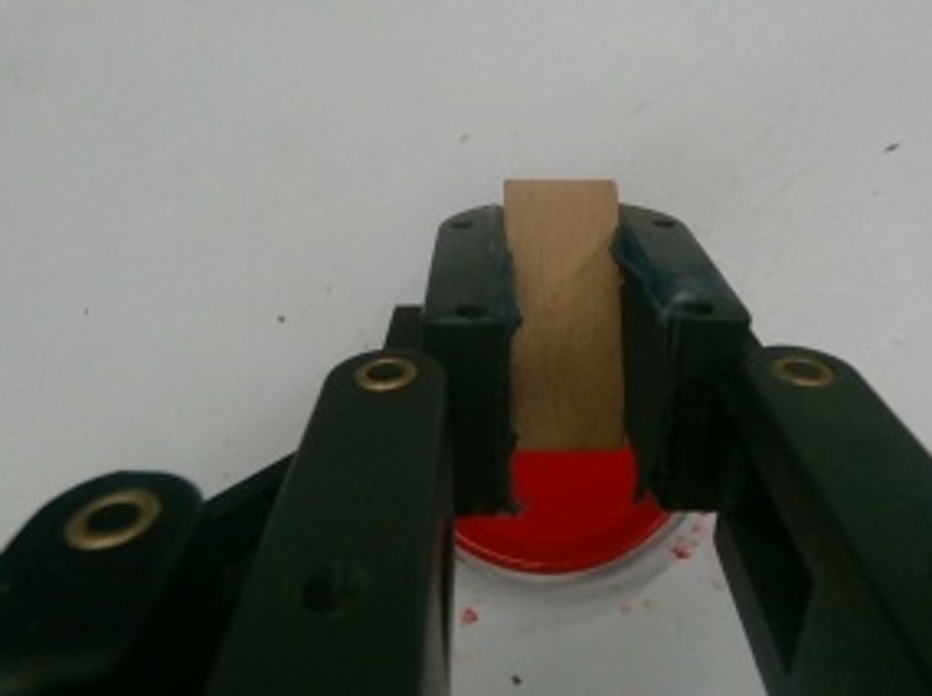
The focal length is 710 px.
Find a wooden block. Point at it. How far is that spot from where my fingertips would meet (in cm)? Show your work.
Where the fingertips would meet: pixel (551, 283), depth: about 10.8 cm
Wooden block: pixel (560, 210), depth: about 10.5 cm
Ahead = object depth - fingertip depth = 10.5 - 10.8 = -0.3 cm
Right of the fingertips: about 0.1 cm
Down from the fingertips: about -1.1 cm
Distance = sqrt(ahead^2 + right^2 + down^2) = sqrt((-0.3)^2 + 0.1^2 + (-1.1)^2) = 1.1 cm
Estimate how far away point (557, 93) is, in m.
0.217
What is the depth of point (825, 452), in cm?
6.6
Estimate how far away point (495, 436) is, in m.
0.085
